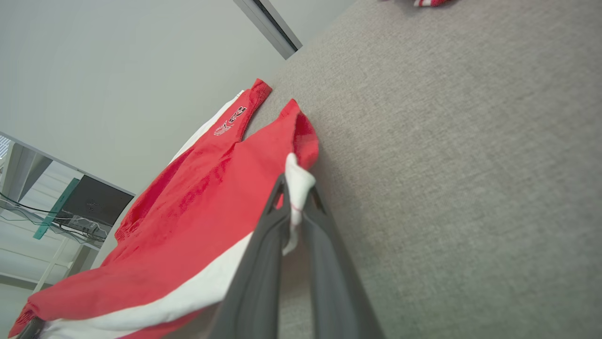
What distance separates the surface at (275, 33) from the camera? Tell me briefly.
About 23.9 in from the camera.
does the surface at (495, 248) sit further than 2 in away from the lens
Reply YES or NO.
YES.
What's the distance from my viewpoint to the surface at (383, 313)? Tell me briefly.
Depth: 4.0 in.
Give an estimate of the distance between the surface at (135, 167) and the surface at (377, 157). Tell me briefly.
approx 43.1 in
